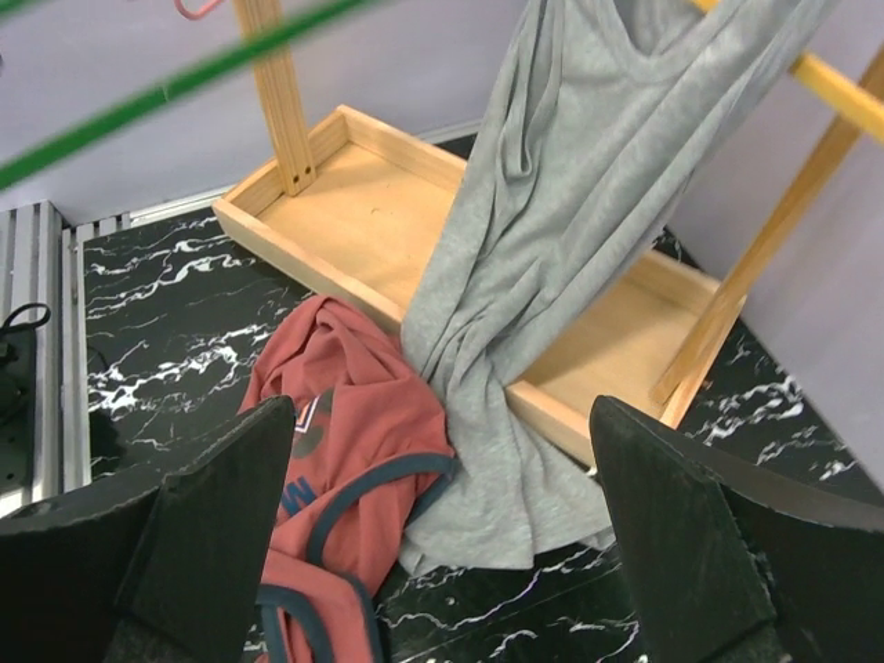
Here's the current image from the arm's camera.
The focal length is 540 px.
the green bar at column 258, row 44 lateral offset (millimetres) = 98 left
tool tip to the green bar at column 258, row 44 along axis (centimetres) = 22.4
